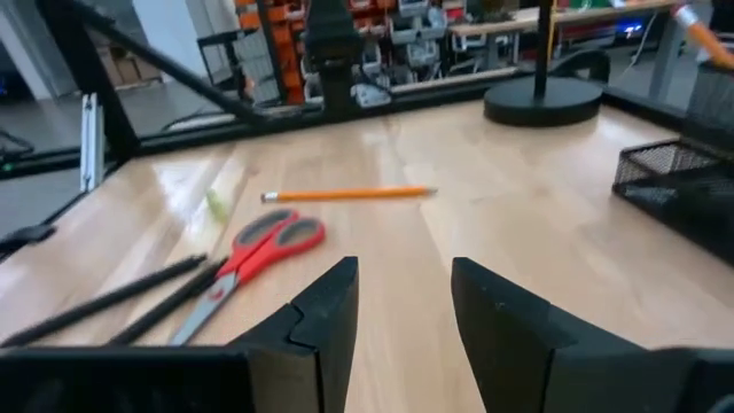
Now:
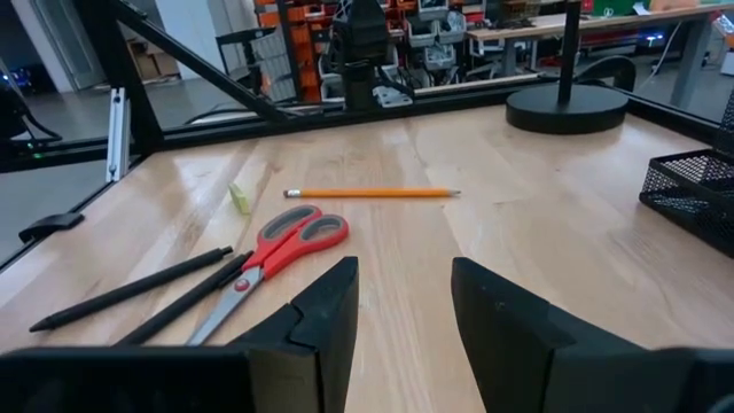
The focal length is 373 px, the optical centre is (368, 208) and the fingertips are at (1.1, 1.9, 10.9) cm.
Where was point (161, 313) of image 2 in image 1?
[134, 323]
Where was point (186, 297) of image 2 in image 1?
[160, 306]
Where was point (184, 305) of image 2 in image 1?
[158, 314]
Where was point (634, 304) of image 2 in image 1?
[606, 297]
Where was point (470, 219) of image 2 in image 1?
[447, 217]
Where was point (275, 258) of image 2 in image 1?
[251, 264]
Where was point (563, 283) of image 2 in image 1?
[539, 280]
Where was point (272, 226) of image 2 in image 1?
[248, 231]
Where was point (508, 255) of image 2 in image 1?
[485, 252]
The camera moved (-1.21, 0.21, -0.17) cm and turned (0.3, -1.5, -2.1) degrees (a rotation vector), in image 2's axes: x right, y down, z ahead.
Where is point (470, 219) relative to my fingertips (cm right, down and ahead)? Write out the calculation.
Match in image 1: (447, 217)
Lens distortion: small
Corrected for the turn = (447, 217) rotated by (-0.3, 1.5, 2.1) degrees = (457, 222)
Disparity in x = 457 - 470 = -13 px
Pixels from centre = 457 - 368 = 89 px
Depth = (focal length * move right - pixels from centre * move ahead) / disparity = (373 * (-1.21) - 89 * (-0.17)) / (-13) = (-451.33 - (-15.13)) / (-13) = -436.2 / (-13) = 33.6 cm
Right of the camera = (x - centre x) * depth / focal length = (470 - 368) * 33.6 / 373 = 9.2 cm
Down from the camera = (y - centre y) * depth / focal length = (219 - 208) * 33.6 / 373 = 1.0 cm
From the fingertips = (right, down, depth) - fingertips = (9.2, 1.0, 33.6) - (1.1, 1.9, 10.9) = (8.1, -0.9, 22.7) cm
Is that point where the fingertips would close? no
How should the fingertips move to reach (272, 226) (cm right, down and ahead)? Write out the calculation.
Match in image 1: (248, 231)
Lens distortion: small
Corrected for the turn = (248, 231) rotated by (-0.3, 1.5, 2.1) degrees = (258, 229)
Disparity in x = 258 - 272 = -14 px
Pixels from centre = 258 - 368 = -110 px
Depth = (focal length * move right - pixels from centre * move ahead) / disparity = (373 * (-1.21) - (-110) * (-0.17)) / (-14) = (-451.33 - 18.7) / (-14) = -470.03 / (-14) = 33.6 cm
Right of the camera = (x - centre x) * depth / focal length = (272 - 368) * 33.6 / 373 = -8.6 cm
Down from the camera = (y - centre y) * depth / focal length = (226 - 208) * 33.6 / 373 = 1.6 cm
From the fingertips = (right, down, depth) - fingertips = (-8.6, 1.6, 33.6) - (1.1, 1.9, 10.9) = (-9.7, -0.3, 22.7) cm
Is that point where the fingertips would close? no
